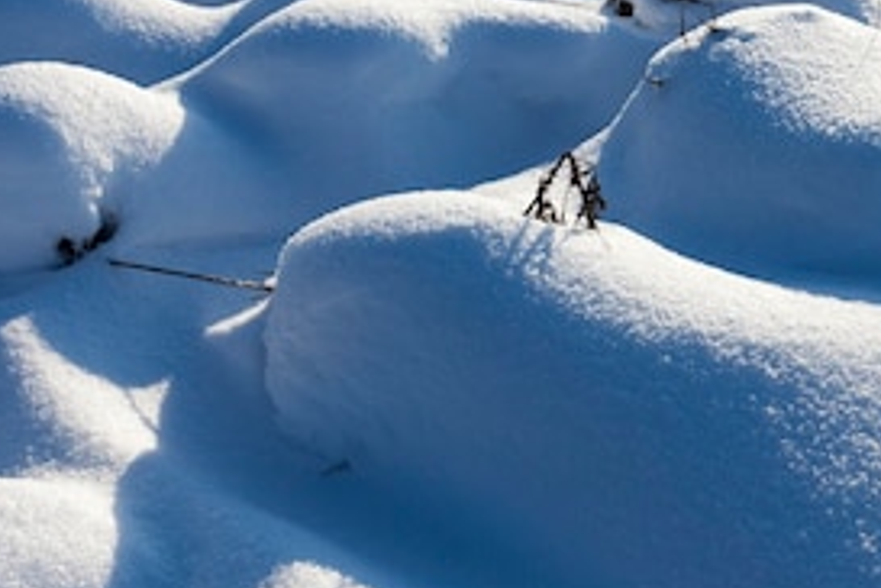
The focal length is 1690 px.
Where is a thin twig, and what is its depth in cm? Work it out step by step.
Position in the image: (198, 276)
Endpoints: (108, 260), (275, 289)
Size in the image = √((275 - 108)² + (289 - 260)²) = 169 px
True size ≈ 18.0 cm
Distance = focal length · true size / size in the image = 1690 · 18.0 / 169 = 180.0 cm
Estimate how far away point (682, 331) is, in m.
1.494
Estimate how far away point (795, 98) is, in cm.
181.7
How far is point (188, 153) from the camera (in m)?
1.976
